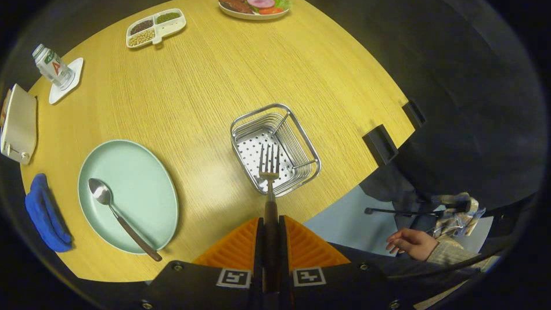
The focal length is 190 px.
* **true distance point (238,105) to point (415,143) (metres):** 0.781
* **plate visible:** YES
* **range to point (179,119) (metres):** 0.280
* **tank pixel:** Tank not visible
